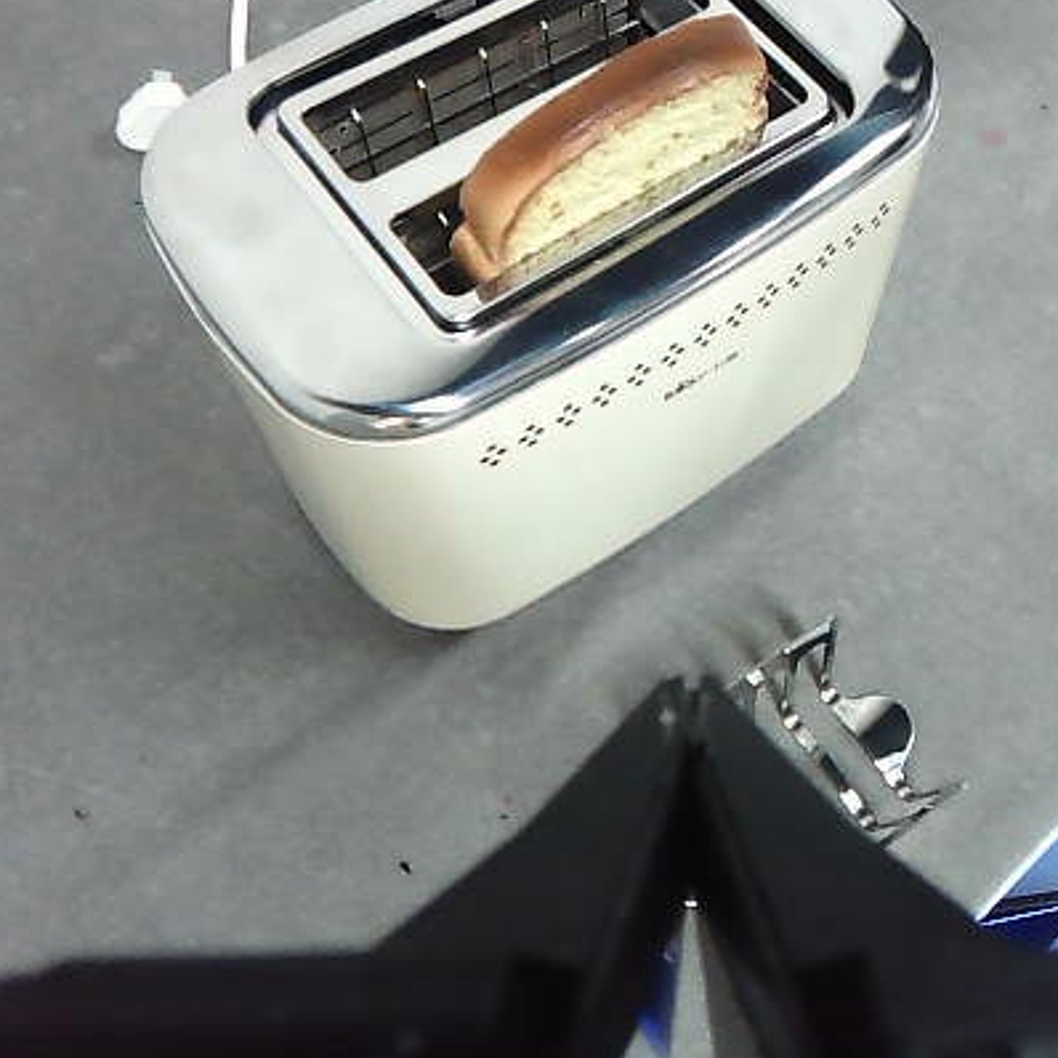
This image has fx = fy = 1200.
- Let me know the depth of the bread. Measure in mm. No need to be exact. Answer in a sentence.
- Its depth is about 349 mm.
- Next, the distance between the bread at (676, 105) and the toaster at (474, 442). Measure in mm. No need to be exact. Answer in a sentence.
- It comes to 115 mm.
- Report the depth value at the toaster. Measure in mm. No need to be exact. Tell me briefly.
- Looks like 356 mm.
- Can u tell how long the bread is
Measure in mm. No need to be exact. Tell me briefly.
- Approximately 106 mm.
